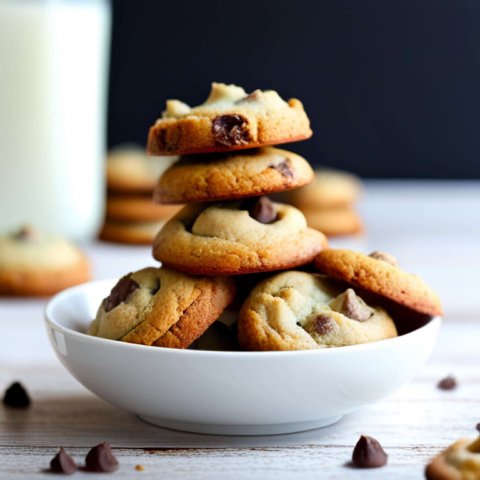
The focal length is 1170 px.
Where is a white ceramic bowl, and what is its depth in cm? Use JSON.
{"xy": [229, 375], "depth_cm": 36.0}
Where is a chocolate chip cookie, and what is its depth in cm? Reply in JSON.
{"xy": [236, 238], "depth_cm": 38.7}
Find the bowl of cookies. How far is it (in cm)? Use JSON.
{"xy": [244, 291], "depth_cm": 40.8}
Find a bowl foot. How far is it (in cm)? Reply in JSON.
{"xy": [240, 428], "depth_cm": 38.1}
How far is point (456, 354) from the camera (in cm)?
50.2
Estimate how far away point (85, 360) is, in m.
0.38
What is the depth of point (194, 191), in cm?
39.2
